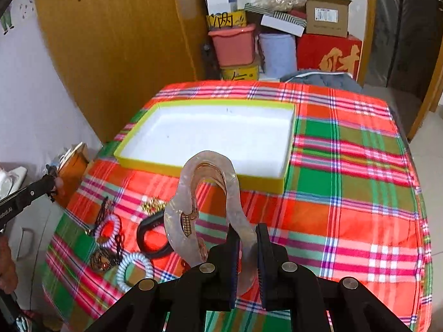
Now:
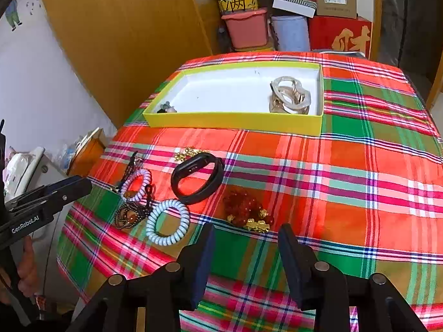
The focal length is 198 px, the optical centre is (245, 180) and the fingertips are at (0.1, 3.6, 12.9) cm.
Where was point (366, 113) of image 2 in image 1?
[338, 163]
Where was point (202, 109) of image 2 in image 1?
[168, 156]
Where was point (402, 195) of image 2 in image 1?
[361, 262]
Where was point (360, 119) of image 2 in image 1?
[331, 172]
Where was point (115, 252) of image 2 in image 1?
[92, 292]
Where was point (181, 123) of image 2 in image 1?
[149, 168]
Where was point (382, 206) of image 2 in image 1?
[338, 273]
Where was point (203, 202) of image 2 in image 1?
[166, 258]
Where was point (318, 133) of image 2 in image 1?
[281, 191]
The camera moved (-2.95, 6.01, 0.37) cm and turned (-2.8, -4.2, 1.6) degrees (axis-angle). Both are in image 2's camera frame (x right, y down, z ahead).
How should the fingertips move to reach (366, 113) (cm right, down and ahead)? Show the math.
Same point in image 1: (338, 163)
Lens distortion: too large to triangulate
Depth ≈ 24.0 cm
Right of the camera ≈ 17.8 cm
Down from the camera ≈ -9.9 cm
Offset = (right, down, depth) − fingertips = (17.8, -9.9, 24.0) − (0.1, 3.6, 12.9) = (17.7, -13.5, 11.1) cm
Would closing now pinch that exact spot? no
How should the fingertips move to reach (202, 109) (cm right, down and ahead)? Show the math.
Same point in image 1: (168, 156)
Lens distortion: too large to triangulate
Depth ≈ 30.5 cm
Right of the camera ≈ -7.1 cm
Down from the camera ≈ -11.7 cm
Offset = (right, down, depth) − fingertips = (-7.1, -11.7, 30.5) − (0.1, 3.6, 12.9) = (-7.2, -15.3, 17.6) cm
Would closing now pinch that exact spot? no
